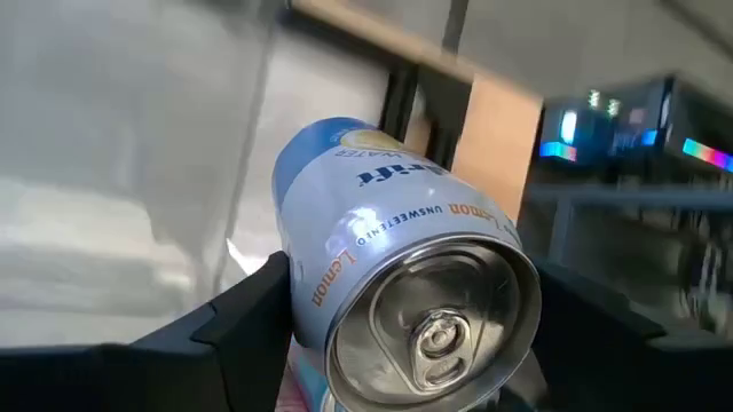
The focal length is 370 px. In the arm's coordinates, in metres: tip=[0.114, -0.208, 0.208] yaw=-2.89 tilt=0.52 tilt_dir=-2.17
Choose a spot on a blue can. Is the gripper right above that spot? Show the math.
Blue can: at (395, 287)
Where the gripper would land: (409, 269)
Error right in the image ≈ -0.014 m
Error up in the image ≈ -0.001 m
Image right, in the arm's axes = (cos(yaw), sin(yaw)) = (cos(-2.89), sin(-2.89)) = (-0.969, -0.249)
Image up, in the arm's axes = (-sin(yaw), cos(yaw)) = (0.249, -0.969)
Move = error right * image right + error up * image up = -0.014 * (-0.969, -0.249) + (-0.001) * (0.249, -0.969) = (0.013, 0.004) m
Target = tip + move = (0.114, -0.208) + (0.013, 0.004) = (0.127, -0.204) m
Distance to move = sqrt(0.013^2 + 0.004^2) = 0.014 m
Lined up (within 0.02 m)? 0.014 < 0.02, so yes
